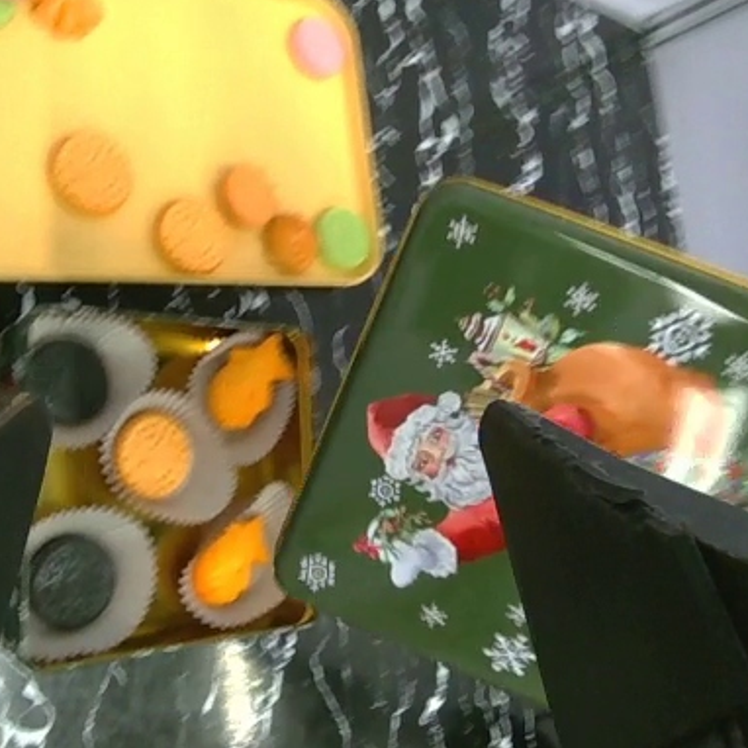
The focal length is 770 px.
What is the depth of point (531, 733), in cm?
57.6
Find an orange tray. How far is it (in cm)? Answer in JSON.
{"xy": [183, 73], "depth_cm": 49.8}
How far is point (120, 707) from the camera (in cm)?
40.9
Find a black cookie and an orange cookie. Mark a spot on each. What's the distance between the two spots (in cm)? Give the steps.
Black cookie: pixel (61, 371), depth ≈ 40.2 cm
Orange cookie: pixel (87, 171), depth ≈ 43.7 cm
Gap across the image ≈ 11.2 cm
Depth gap = 43.7 − 40.2 = 3.5 cm
Total distance = √(gap across the image² + depth gap²) = √(11.2² + 3.5²) = 11.7 cm
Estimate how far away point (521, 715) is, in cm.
57.4
